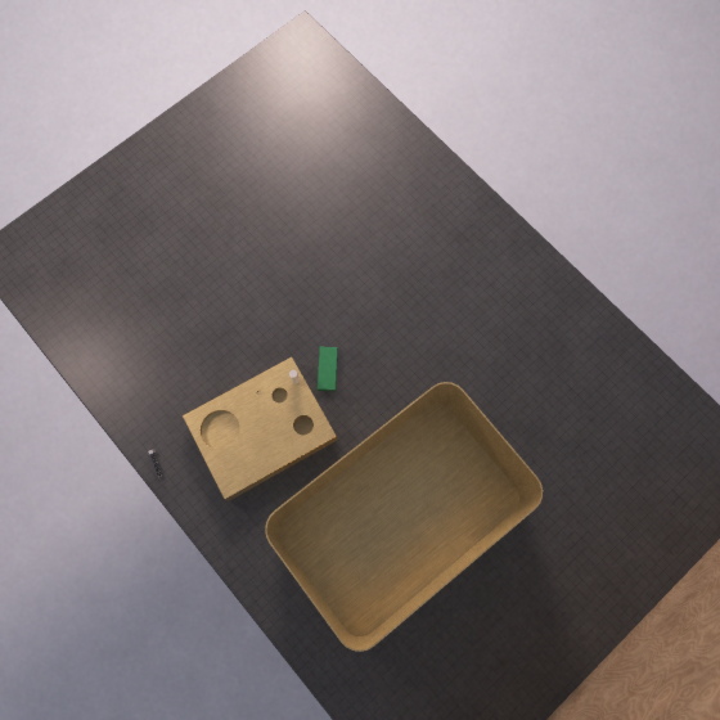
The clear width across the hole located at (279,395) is 2.2 centimeters.
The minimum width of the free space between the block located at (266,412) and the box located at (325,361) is 1.0 centimeters.
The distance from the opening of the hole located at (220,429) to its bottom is 0.9 centimeters.
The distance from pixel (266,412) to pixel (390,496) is 20.7 centimeters.
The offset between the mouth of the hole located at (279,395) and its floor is 1.5 centimeters.
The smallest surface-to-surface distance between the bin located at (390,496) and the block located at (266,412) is 3.9 centimeters.
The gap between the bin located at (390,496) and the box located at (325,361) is 9.6 centimeters.
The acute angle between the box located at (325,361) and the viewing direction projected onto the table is 4 degrees.
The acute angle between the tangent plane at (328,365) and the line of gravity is 90 degrees.
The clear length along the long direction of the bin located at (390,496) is 29.8 centimeters.
